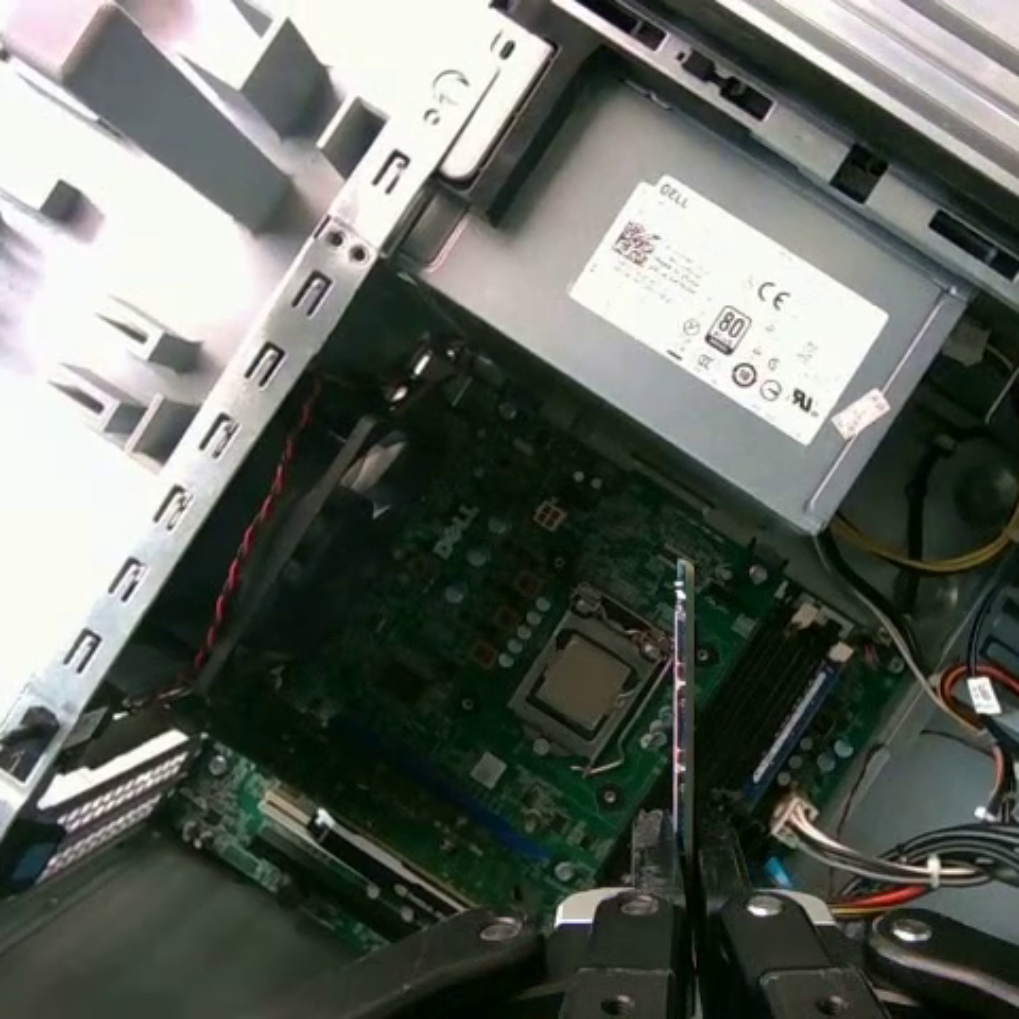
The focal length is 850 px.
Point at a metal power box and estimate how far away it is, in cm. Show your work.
Location: (674, 270)
Edge pixels: (533, 170), (885, 422)
Apparent size = √((885 − 533)² + (422 − 170)²) = 433 px
Physical size ≈ 11.8 cm
Depth = focal length × physical size / apparent size = 850 × 11.8 / 433 = 23.2 cm
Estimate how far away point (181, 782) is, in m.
0.37
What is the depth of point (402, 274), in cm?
23.7
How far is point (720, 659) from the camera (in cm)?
37.0
